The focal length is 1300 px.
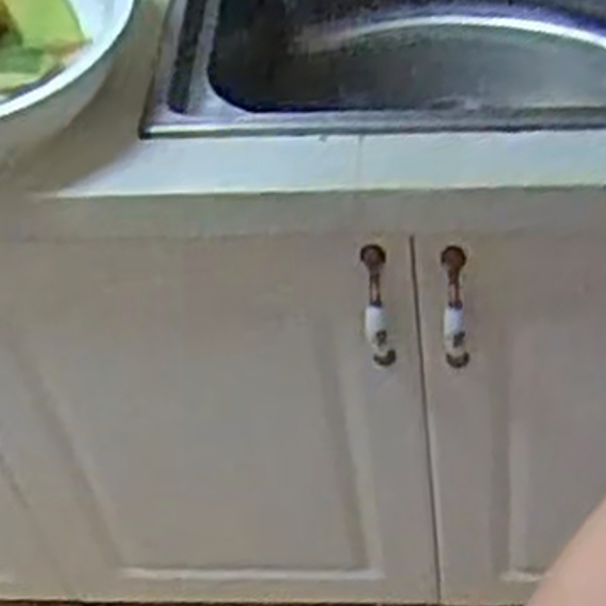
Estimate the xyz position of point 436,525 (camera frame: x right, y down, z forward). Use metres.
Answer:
(0.125, 0.209, 1.204)

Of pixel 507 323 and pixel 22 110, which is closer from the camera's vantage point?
pixel 22 110

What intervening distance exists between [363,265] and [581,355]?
0.191 m

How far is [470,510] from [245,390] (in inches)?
9.78

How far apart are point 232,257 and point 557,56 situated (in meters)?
0.432

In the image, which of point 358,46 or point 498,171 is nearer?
point 498,171

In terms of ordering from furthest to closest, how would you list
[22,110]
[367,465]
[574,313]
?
[367,465] > [574,313] > [22,110]

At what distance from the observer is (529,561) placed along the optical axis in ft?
4.005

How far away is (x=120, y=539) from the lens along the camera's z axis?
1.277m

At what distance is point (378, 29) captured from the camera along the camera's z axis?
118.4 centimetres

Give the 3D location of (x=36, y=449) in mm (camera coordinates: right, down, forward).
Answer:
(-239, 132, 1174)

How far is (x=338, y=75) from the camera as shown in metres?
1.188

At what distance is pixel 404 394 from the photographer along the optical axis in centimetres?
105.3

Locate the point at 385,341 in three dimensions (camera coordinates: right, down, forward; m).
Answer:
(0.063, 0.030, 0.984)

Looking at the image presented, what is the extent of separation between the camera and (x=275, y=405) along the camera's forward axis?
109.9 centimetres

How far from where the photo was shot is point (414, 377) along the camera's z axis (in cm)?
103.5

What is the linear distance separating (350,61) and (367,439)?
344 millimetres

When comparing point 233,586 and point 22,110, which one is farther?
point 233,586

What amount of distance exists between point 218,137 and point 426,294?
189 mm

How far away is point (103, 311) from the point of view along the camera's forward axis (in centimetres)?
99.3

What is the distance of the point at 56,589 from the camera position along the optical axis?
1358 millimetres

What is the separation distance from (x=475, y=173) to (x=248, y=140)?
0.512 feet

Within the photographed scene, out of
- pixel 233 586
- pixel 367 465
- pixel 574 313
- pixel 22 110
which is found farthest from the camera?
pixel 233 586
